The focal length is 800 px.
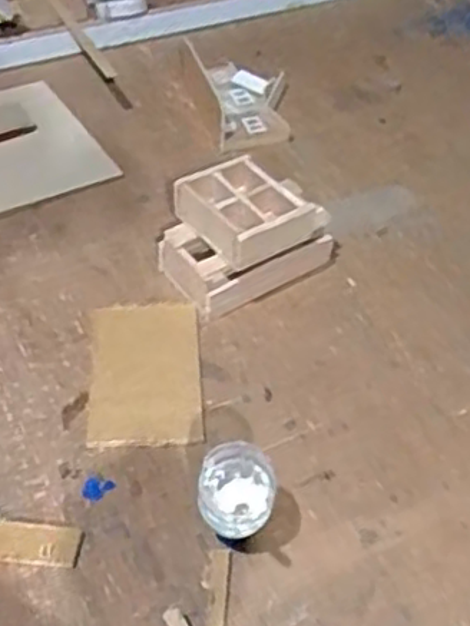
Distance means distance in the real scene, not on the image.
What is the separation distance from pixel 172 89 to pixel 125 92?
0.070 m

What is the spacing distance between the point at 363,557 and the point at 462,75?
0.799 metres

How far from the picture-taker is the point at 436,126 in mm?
1105

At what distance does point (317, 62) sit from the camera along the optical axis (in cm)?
122.9

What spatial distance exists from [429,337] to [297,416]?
18.2 centimetres

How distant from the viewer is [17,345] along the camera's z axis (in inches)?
33.48

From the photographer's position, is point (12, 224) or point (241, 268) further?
point (12, 224)

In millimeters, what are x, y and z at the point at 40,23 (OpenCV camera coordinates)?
(-293, -437, 1210)

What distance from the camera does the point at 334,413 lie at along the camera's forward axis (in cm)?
81.4

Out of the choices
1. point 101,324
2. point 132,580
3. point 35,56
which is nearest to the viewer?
point 132,580

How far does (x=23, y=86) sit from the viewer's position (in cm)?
113.9

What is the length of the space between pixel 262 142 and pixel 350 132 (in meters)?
0.132

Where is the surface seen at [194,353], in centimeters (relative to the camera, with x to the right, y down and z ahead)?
(-4.3, 4.3, 85.1)

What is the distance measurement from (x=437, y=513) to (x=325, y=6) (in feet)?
3.072

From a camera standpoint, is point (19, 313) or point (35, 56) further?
point (35, 56)

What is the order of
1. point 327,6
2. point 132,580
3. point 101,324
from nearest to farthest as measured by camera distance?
point 132,580 < point 101,324 < point 327,6

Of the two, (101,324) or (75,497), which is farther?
(101,324)

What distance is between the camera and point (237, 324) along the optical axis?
889mm

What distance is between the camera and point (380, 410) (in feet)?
2.675

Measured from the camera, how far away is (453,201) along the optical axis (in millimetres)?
1019

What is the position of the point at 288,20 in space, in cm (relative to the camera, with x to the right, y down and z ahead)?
(8.9, -48.5, 132.4)

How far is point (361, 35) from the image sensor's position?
1.279m

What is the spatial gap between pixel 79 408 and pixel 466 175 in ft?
1.929
